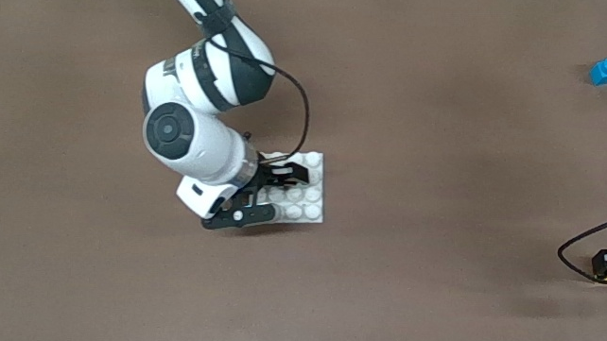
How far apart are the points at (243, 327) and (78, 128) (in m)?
0.484
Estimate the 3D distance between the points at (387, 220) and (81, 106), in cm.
60.9
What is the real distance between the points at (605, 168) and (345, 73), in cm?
50.9
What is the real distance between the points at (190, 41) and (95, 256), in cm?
44.6
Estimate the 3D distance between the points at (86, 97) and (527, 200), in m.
0.837
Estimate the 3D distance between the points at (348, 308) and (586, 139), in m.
0.536
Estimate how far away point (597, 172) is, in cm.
111.6
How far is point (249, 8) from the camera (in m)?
1.230
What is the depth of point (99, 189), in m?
1.111
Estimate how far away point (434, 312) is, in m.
1.035
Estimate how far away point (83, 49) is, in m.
1.199
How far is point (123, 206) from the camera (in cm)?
109.5
